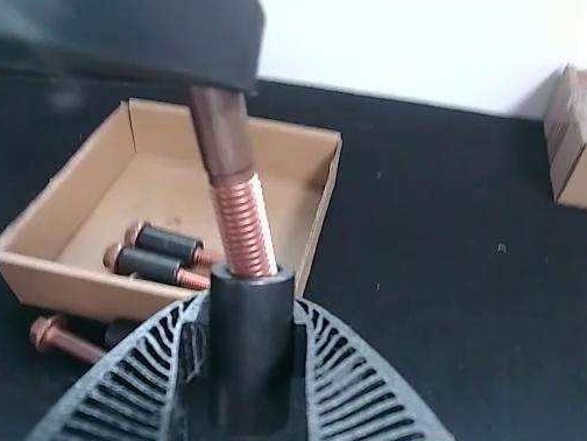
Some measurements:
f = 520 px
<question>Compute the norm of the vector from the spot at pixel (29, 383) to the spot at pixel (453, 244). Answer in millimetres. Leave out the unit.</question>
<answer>260</answer>
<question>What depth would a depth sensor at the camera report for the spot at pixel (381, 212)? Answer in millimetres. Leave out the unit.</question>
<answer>365</answer>
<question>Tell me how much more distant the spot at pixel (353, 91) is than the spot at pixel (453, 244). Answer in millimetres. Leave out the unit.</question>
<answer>130</answer>
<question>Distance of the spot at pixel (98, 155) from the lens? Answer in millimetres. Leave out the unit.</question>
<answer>345</answer>
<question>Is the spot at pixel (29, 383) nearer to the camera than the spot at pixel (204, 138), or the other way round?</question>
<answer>spot at pixel (204, 138)</answer>
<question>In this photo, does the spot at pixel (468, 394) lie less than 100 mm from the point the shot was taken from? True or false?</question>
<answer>false</answer>
